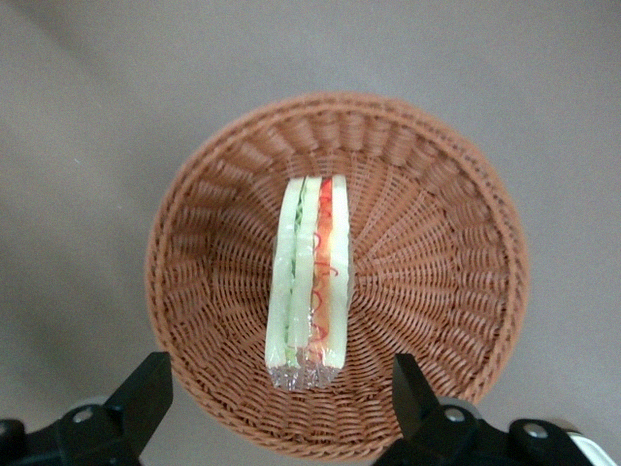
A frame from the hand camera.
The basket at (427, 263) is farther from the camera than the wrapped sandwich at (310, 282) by 81 mm.
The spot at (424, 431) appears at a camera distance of 97 mm.
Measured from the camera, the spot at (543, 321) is 346 mm away.
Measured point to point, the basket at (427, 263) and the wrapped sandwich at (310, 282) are 128 mm apart.
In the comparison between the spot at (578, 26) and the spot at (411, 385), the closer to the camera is the spot at (411, 385).
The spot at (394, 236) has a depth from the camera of 316 mm.
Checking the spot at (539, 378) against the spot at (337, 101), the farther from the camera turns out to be the spot at (539, 378).
